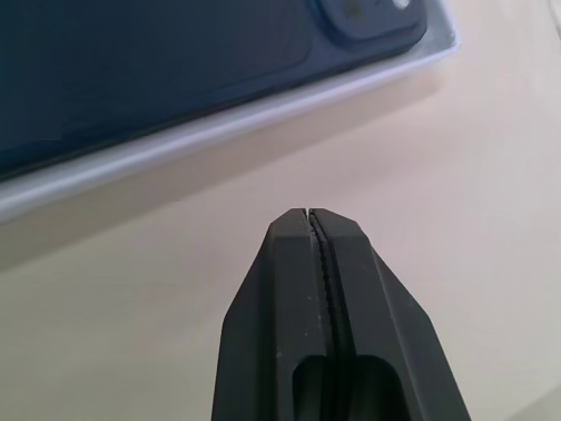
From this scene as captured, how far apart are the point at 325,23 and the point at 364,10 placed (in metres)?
0.018

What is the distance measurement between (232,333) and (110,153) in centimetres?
6.5

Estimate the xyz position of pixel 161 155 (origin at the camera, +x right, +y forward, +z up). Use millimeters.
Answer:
(-32, 116, 15)

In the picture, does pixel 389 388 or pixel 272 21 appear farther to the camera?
pixel 272 21

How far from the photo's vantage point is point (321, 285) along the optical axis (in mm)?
71

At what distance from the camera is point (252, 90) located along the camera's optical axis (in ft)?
0.390

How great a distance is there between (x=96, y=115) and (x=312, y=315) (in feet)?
0.229

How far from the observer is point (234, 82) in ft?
0.381

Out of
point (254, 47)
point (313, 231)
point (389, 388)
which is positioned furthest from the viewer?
point (254, 47)

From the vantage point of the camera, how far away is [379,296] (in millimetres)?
67

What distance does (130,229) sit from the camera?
11.8cm

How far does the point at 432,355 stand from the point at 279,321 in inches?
0.86

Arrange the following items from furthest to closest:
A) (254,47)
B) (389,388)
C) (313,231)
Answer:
(254,47) > (313,231) > (389,388)

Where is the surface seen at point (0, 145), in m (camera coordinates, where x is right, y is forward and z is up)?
(-0.061, 0.093, 0.014)

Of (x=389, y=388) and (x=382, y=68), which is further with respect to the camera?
(x=382, y=68)

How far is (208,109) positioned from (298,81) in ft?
0.097

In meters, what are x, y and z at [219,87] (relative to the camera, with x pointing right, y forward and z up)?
(-0.016, 0.114, 0.032)

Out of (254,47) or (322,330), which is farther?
(254,47)

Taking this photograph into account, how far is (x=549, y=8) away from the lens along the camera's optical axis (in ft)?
0.705

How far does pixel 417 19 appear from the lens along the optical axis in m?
0.151

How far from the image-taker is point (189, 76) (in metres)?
0.109

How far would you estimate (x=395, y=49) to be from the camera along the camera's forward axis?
0.481 feet
